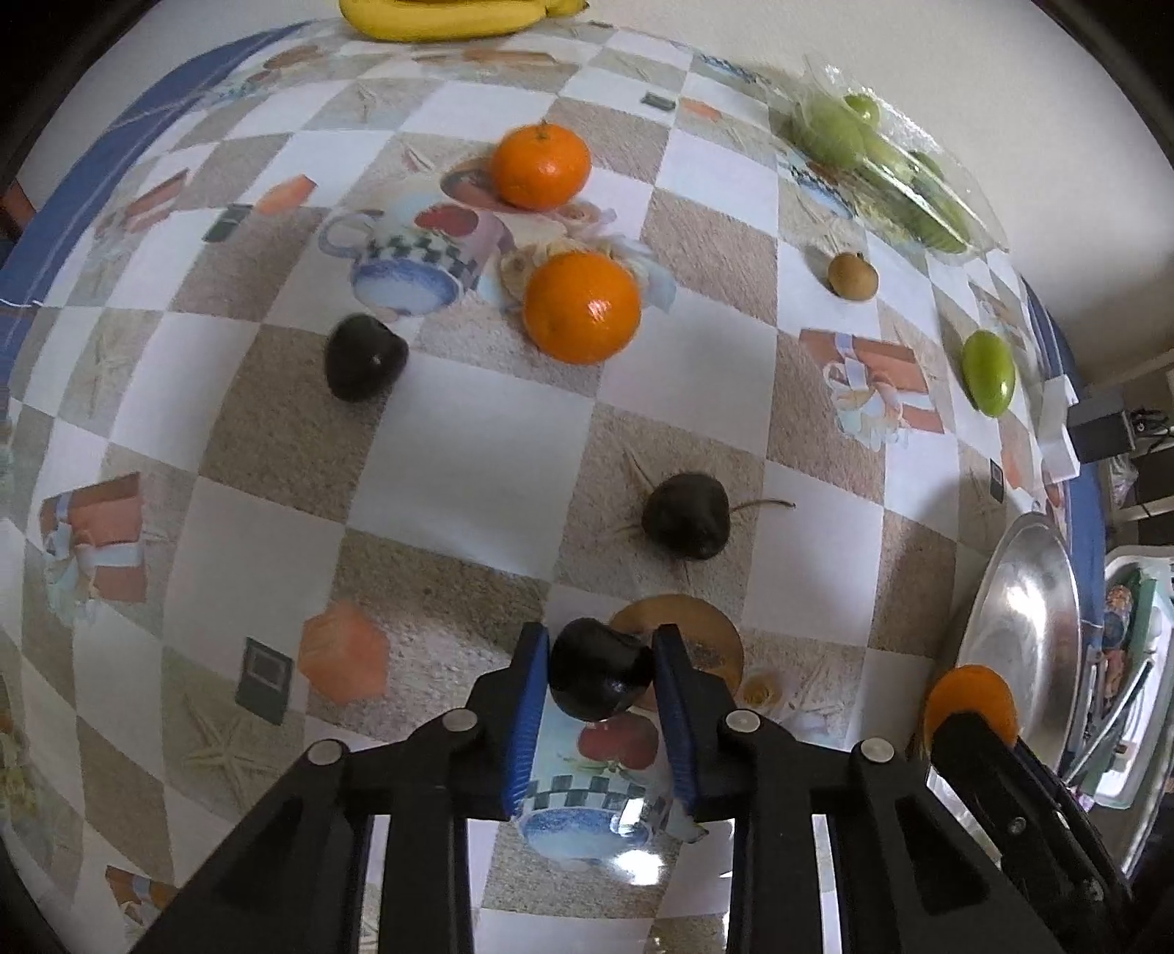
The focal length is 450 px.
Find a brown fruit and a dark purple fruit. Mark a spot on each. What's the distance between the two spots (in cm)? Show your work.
Brown fruit: at (853, 279), depth ≈ 16.8 cm
Dark purple fruit: at (687, 511), depth ≈ 13.0 cm
Gap across the image ≈ 14.8 cm
Depth gap = 16.8 − 13.0 = 3.8 cm
Distance = √(gap across the image² + depth gap²) = √(14.8² + 3.8²) = 15.3 cm
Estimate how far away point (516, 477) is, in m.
0.139
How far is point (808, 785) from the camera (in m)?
0.065
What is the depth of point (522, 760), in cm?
7.7
